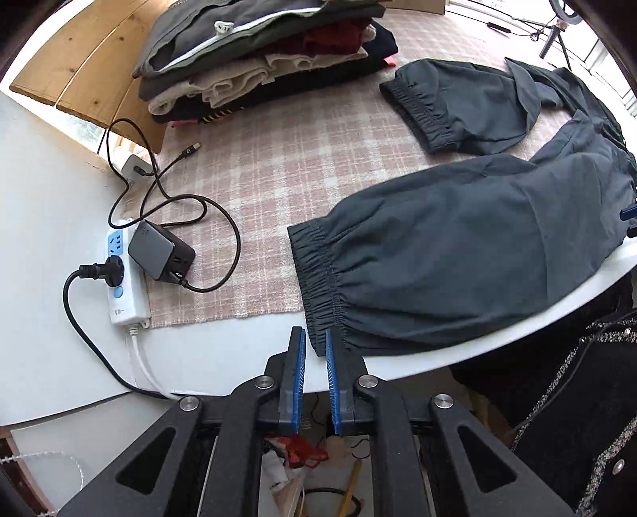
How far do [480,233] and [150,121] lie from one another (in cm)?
38.7

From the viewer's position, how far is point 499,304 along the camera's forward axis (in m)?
0.165

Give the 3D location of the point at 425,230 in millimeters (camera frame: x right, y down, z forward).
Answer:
(88, -31, 176)

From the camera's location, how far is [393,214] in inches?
7.22

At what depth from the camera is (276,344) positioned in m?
0.199

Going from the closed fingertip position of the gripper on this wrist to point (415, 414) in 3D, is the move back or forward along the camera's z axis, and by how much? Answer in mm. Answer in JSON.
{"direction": "back", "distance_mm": 66}

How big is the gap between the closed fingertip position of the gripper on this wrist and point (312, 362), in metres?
0.077

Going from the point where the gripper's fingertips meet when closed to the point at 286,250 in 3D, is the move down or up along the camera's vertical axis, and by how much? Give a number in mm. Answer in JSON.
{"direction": "up", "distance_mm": 51}

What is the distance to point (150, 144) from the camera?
230mm

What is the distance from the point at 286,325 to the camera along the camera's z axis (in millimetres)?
200

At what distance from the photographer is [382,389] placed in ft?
0.239

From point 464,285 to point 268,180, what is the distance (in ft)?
0.647

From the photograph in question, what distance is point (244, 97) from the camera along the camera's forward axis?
0.206 meters

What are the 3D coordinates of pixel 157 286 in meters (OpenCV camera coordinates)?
(-0.165, 0.018, 0.220)

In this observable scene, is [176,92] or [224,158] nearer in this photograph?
[176,92]

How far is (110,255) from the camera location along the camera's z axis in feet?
0.668

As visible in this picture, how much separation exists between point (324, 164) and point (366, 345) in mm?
164

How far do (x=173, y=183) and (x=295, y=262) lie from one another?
0.176 meters

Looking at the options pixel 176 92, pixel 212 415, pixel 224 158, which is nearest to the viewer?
pixel 212 415

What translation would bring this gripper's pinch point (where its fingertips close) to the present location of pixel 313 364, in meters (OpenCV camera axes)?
(-0.001, 0.045, 0.063)

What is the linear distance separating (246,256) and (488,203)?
0.224 meters

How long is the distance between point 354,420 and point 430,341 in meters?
0.135

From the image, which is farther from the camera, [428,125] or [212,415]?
[428,125]

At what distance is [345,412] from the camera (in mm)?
68

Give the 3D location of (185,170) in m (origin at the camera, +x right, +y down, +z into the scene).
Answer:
(-0.147, -0.113, 0.234)

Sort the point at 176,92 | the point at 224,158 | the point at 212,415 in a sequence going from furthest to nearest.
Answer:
the point at 224,158, the point at 176,92, the point at 212,415

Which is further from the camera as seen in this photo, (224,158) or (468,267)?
(224,158)
